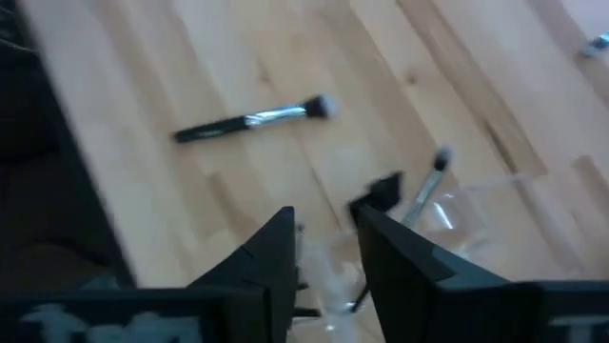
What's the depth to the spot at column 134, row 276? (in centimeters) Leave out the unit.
27.0
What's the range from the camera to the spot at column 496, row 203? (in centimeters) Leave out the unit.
22.9
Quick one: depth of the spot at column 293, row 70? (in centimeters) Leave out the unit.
26.0
